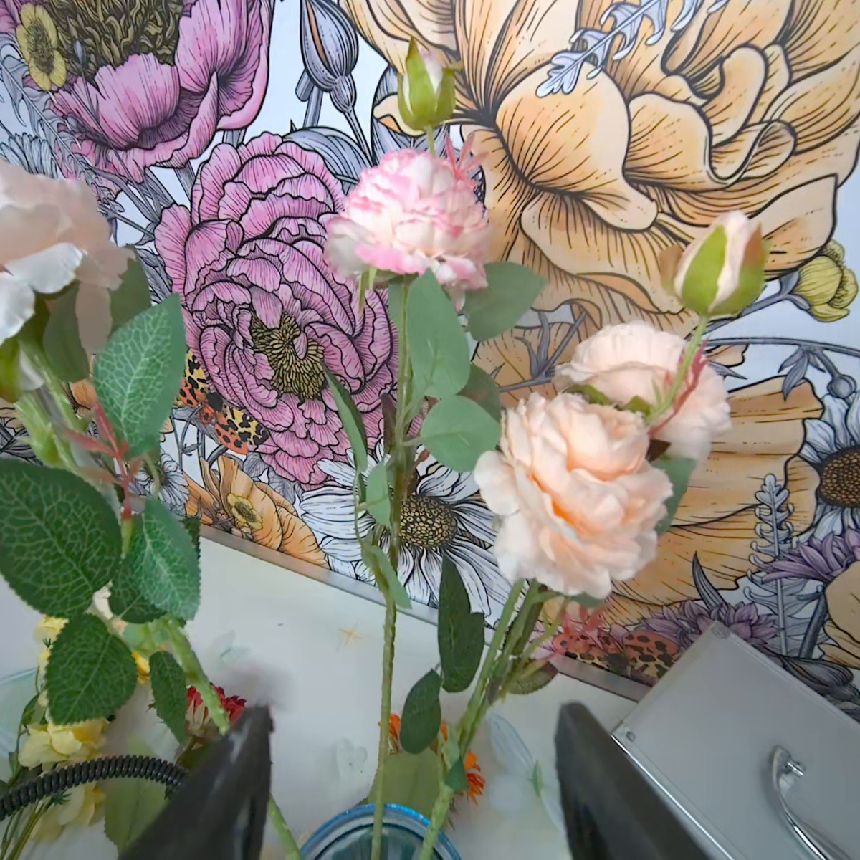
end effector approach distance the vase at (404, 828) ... 8.4 cm
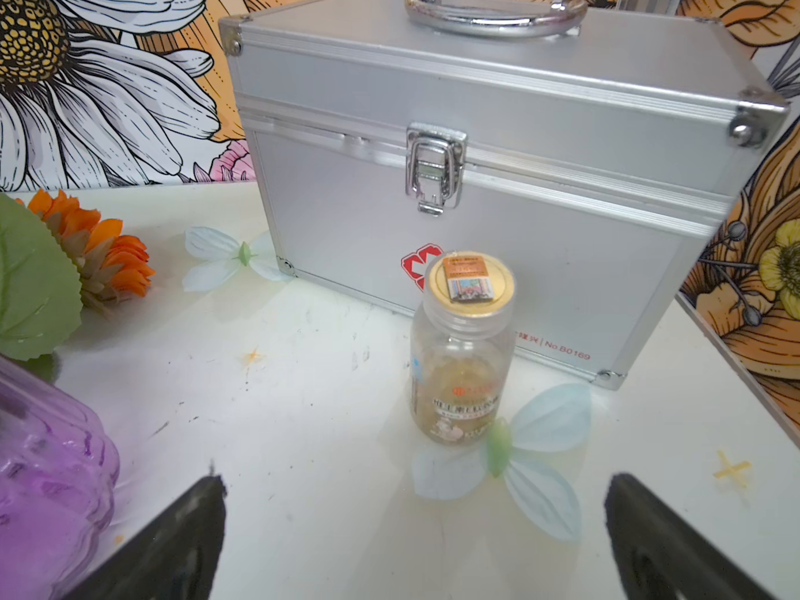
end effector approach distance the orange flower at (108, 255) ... 16.4 cm
